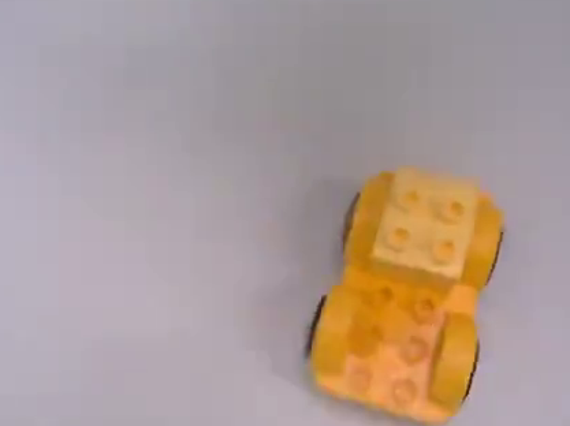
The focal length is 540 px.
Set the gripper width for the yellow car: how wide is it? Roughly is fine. 0.05 m
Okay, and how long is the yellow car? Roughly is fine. 0.09 m
